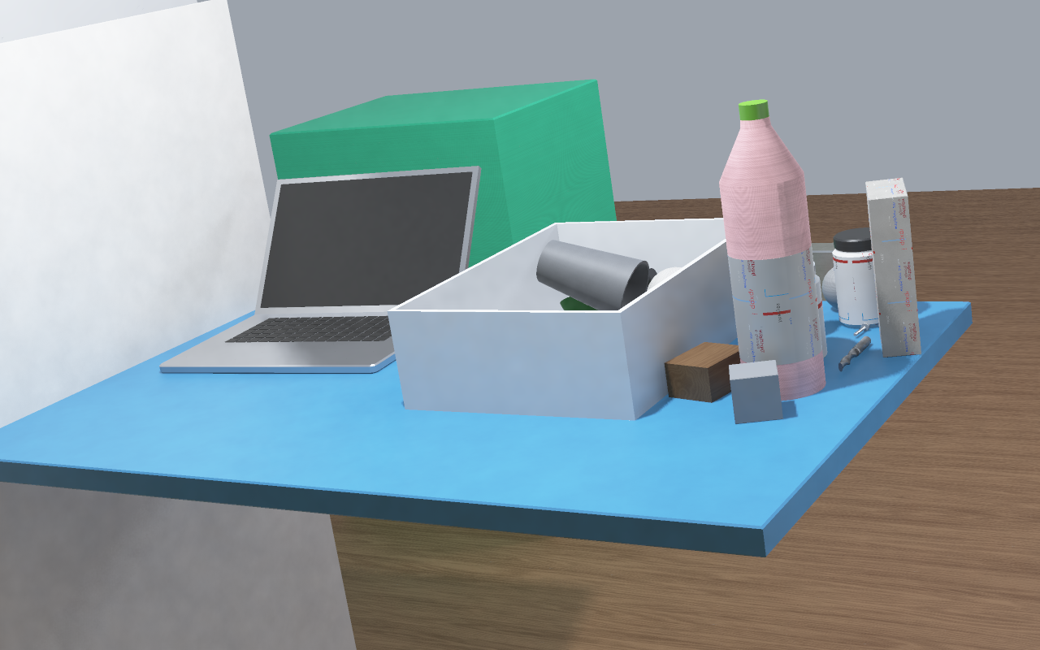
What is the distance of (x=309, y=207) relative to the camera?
232.4 cm

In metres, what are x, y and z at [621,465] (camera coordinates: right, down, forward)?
(0.100, 0.139, 1.526)

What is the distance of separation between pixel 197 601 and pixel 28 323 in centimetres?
51.9

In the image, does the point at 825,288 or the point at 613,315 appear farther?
the point at 825,288

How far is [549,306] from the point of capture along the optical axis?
81.60 inches

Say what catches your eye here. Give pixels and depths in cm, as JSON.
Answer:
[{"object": "bottle", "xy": [771, 255], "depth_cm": 159.3}]

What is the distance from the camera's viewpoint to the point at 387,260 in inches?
87.87

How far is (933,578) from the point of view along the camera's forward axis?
3060 millimetres

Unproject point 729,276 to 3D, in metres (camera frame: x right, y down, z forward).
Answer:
(0.250, -0.058, 1.853)

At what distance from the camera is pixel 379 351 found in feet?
6.608

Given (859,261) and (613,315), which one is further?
(859,261)

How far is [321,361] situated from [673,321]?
51.6 cm

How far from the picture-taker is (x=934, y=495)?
3.442m

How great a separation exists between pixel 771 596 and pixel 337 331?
1328 mm

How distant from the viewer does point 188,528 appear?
2.274 metres

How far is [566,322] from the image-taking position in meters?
1.652

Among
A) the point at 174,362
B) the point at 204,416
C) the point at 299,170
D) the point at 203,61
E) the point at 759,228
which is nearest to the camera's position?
the point at 759,228

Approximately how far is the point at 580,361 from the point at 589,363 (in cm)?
1.1
